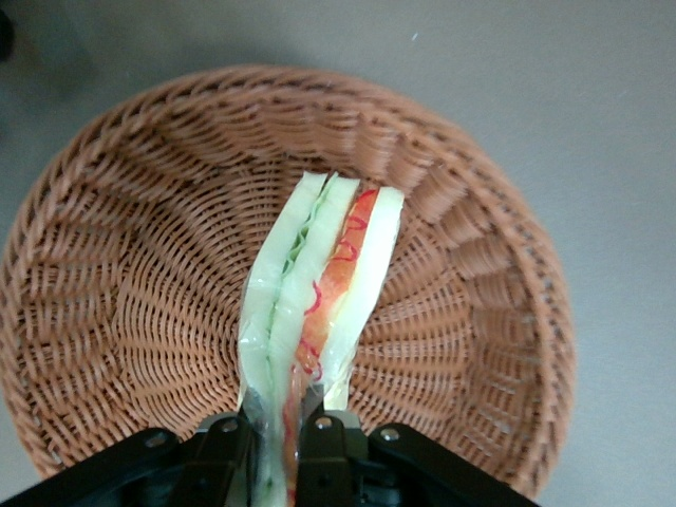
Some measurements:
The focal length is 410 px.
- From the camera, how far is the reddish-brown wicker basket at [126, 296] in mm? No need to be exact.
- Looks like 247 millimeters.
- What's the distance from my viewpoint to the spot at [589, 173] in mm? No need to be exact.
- Looks like 228 millimeters.
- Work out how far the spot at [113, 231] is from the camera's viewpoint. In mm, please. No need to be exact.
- Estimated at 230 millimeters.
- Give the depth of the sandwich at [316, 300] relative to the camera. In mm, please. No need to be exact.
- Roughly 149 millimeters from the viewpoint.
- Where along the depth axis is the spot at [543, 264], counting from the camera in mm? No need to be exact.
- Maybe 183 millimeters.
